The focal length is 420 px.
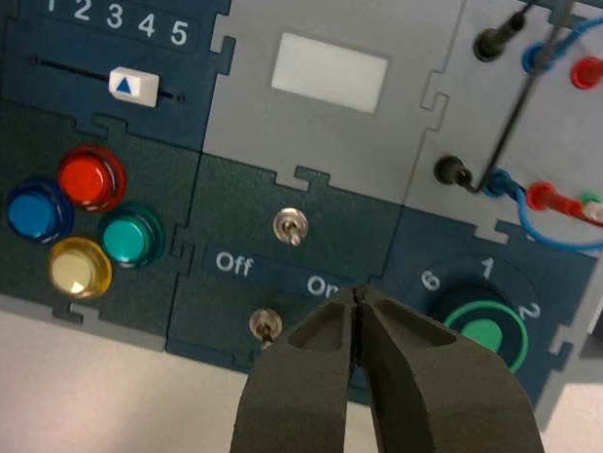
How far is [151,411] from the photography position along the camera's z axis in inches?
9.39

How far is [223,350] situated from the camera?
22.4 centimetres

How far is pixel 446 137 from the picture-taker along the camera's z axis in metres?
0.188

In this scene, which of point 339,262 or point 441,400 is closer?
point 441,400

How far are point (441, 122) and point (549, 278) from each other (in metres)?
0.095

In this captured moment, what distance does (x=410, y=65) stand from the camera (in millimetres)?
183

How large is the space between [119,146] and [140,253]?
0.174 ft

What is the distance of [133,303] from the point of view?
0.733 feet

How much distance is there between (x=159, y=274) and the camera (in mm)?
218

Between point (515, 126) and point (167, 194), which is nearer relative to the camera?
point (515, 126)

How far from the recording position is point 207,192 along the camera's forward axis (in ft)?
0.676

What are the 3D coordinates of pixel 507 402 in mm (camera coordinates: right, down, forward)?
(35, 30, 69)

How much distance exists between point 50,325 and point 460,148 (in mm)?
233

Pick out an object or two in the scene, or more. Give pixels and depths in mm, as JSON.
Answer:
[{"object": "top switch", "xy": [290, 226], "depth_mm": 204}]

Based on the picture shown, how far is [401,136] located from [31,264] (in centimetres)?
20.0

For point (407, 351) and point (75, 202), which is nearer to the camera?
point (407, 351)

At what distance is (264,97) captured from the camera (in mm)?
194

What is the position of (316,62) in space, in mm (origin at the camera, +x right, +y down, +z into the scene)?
(7, -75, 188)
